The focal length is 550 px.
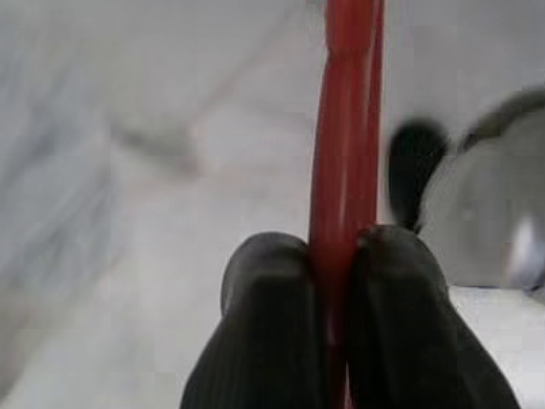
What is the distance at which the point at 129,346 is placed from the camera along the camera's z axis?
67.1cm

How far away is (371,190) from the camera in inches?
3.96

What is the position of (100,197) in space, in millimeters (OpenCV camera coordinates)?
(-203, -9, 654)

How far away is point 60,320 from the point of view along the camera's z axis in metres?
0.678

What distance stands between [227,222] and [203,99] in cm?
14.4

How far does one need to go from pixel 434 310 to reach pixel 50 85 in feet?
2.153

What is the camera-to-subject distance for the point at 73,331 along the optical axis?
677 mm

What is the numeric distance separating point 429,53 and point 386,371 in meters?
0.579

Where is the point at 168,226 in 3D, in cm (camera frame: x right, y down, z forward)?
(-12.3, 2.6, 64.9)

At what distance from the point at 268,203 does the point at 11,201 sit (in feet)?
1.027

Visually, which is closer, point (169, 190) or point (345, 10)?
point (345, 10)

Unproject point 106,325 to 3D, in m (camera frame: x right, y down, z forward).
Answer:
(-0.204, 0.149, 0.672)

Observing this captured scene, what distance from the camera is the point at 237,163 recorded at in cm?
63.1

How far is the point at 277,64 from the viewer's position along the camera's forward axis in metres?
0.612

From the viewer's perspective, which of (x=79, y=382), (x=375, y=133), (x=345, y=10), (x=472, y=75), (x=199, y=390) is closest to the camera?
(x=199, y=390)

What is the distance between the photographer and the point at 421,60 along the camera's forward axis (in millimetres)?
591

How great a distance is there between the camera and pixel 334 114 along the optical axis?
9.6cm

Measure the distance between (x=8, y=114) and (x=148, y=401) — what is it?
1.262 feet

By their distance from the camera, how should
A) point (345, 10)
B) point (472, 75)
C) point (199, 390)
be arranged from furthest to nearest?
point (472, 75) → point (345, 10) → point (199, 390)

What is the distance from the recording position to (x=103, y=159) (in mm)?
648

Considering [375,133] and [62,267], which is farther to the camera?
[62,267]

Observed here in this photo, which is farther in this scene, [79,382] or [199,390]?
[79,382]

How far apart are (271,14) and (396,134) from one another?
0.192 m
